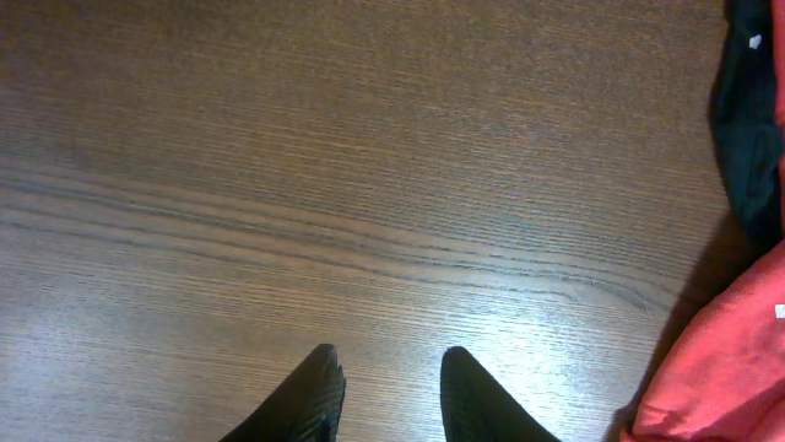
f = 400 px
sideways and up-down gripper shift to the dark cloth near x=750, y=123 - Right 17.4 cm, up 3.4 cm
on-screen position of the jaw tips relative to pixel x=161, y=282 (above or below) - Below
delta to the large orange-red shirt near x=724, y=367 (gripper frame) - Right 18.7 cm, down 9.5 cm, forward 9.6 cm
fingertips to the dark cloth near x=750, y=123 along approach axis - 12.2 cm
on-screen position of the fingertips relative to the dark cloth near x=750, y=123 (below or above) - Below
